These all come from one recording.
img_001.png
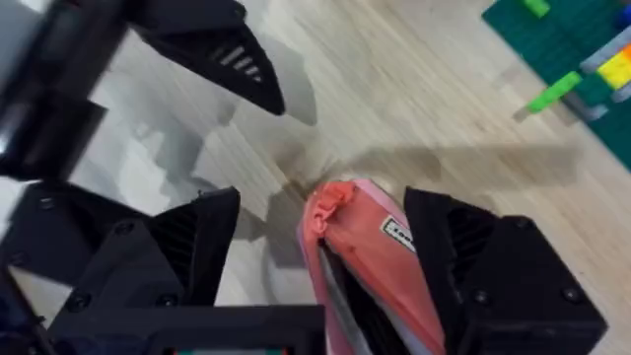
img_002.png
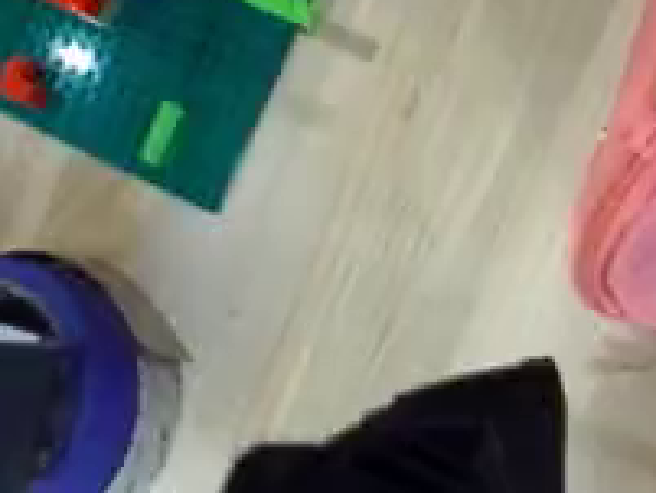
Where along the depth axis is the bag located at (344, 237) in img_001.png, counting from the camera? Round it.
21 centimeters

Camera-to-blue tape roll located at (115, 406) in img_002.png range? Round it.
43 centimeters

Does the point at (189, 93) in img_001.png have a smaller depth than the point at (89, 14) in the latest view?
yes

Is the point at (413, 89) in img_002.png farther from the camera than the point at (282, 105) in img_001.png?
yes

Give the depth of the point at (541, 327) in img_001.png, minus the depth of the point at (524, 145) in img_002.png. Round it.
-32 centimeters

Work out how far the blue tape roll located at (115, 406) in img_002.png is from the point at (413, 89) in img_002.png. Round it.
15 centimeters

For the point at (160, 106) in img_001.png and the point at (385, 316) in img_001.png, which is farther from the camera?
the point at (160, 106) in img_001.png

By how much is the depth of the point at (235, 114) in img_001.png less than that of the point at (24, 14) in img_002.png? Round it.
19 centimeters

